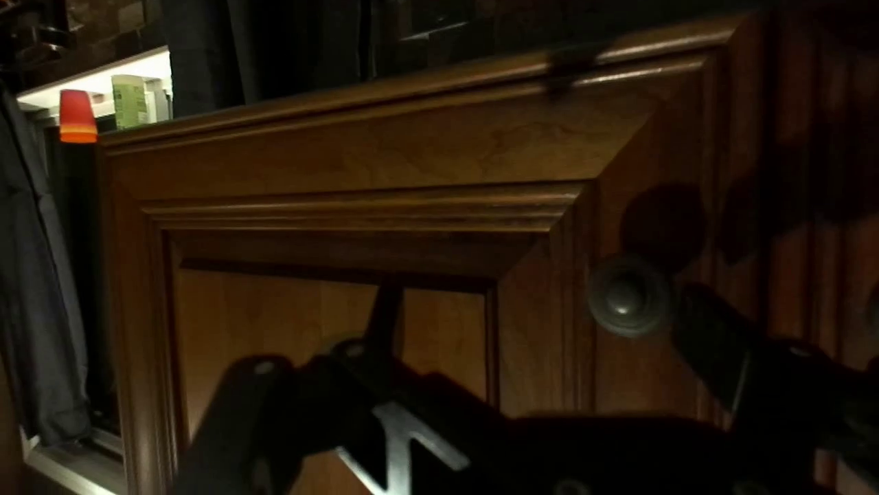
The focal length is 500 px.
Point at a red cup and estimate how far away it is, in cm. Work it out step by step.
Position in the image: (77, 115)
Edge pixels: (78, 90), (78, 144)
Apparent size = 144 - 90 = 54 px
True size ≈ 13.0 cm
Distance from the camera = focal length · true size / apparent size = 500 · 13.0 / 54 = 120.4 cm
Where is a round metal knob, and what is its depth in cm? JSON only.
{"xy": [628, 296], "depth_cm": 16.4}
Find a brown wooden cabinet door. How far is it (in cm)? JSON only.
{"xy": [426, 158], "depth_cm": 23.2}
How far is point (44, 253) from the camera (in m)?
1.423
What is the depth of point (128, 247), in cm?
38.9
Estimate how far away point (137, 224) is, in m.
0.379
